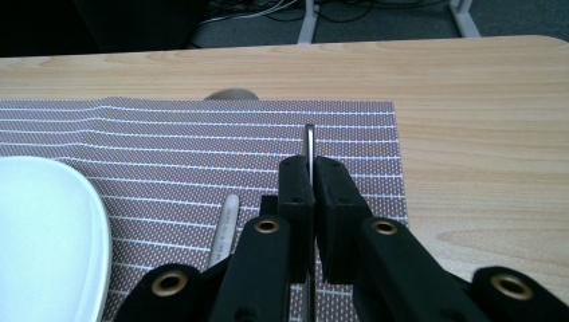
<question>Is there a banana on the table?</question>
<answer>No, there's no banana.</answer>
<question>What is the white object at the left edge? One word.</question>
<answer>Plate</answer>
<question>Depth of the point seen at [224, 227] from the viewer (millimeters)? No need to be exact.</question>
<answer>154 mm</answer>
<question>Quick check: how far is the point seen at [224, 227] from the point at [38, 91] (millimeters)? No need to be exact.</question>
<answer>243 mm</answer>
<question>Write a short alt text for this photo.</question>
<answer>A black gripper holds a thin metal utensil over a striped placemat on a wooden table.</answer>
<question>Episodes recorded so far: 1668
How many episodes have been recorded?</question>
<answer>1668 episodes</answer>
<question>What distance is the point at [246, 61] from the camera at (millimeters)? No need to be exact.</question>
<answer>252 mm</answer>
